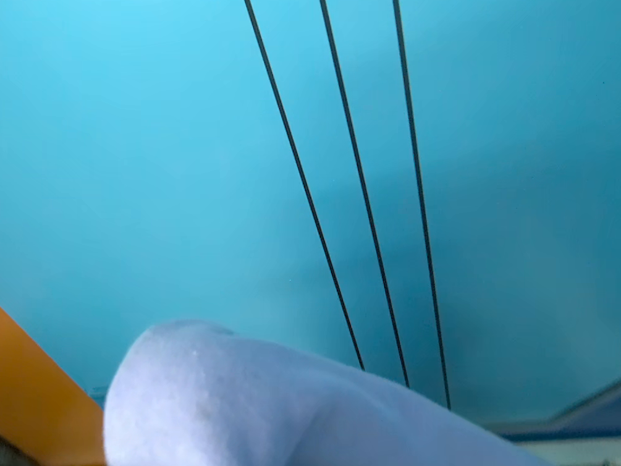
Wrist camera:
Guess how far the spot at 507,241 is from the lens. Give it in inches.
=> ~12.6 in
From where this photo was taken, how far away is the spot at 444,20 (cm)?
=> ~23.1 cm
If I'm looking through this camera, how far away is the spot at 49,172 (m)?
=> ~0.278 m
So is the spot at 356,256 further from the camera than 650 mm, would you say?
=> nope
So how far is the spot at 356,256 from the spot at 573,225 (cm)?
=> ~14.4 cm
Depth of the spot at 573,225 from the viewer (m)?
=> ~0.313 m
